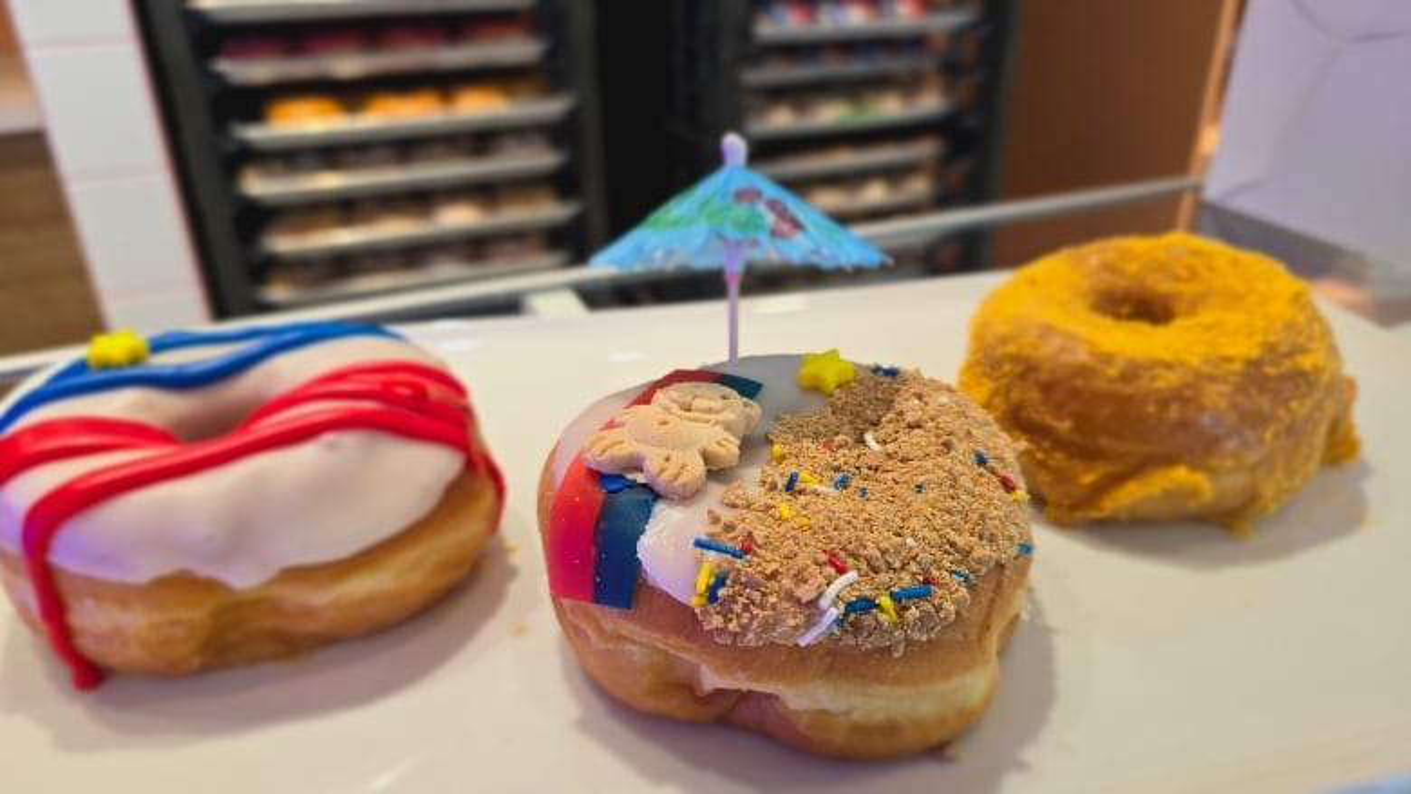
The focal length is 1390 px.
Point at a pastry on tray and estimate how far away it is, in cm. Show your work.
Position in the image: (789, 550)
Edges: (539, 514), (1024, 586)
Span in pixels = sqrt((1024 - 539)^2 + (586 - 514)^2) = 490 px
Actual span ≈ 9.3 cm
Depth = focal length * actual span / span in pixels = 1390 * 9.3 / 490 = 26.4 cm
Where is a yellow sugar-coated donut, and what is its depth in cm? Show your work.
Position in the image: (1162, 378)
Edges: (970, 349), (1350, 411)
Span in pixels = sqrt((1350 - 970)^2 + (411 - 349)^2) = 385 px
Actual span ≈ 9.2 cm
Depth = focal length * actual span / span in pixels = 1390 * 9.2 / 385 = 33.2 cm
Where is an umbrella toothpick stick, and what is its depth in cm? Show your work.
Position in the image: (735, 234)
Edges: (594, 255), (880, 252)
Span in pixels = sqrt((880 - 594)^2 + (255 - 252)^2) = 286 px
Actual span ≈ 6.0 cm
Depth = focal length * actual span / span in pixels = 1390 * 6.0 / 286 = 29.2 cm
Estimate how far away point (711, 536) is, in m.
0.255
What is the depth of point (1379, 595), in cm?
31.2
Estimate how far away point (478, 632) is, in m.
0.305
